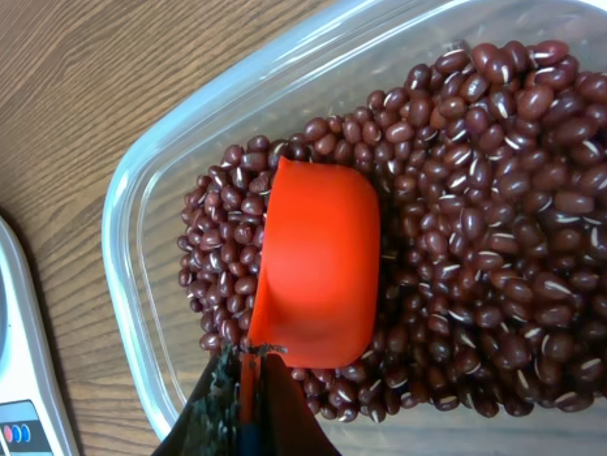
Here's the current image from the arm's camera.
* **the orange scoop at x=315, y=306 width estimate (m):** 0.032
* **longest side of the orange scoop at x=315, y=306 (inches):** 2.3
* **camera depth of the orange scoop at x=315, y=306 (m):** 0.112
